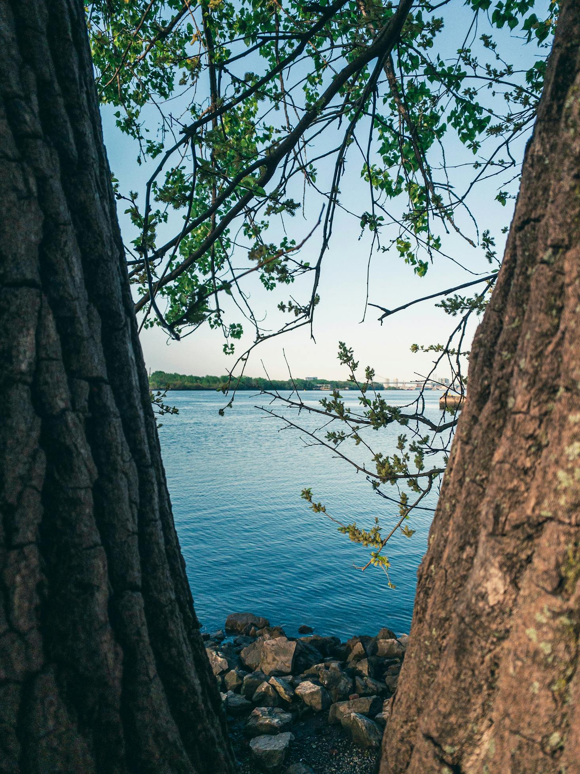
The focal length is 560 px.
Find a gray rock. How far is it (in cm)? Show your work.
Location: (355, 707)
Opposite edges: (328, 714), (382, 702)
Size in pixels = √((382 - 328)² + (714 - 702)²) = 55 px
Physical size ≈ 38.0 cm
Depth = focal length × physical size / size in pixels = 560 × 38.0 / 55 = 386.9 cm
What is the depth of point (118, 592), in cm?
244.5
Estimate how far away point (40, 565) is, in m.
2.310
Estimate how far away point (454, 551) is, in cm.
237.6
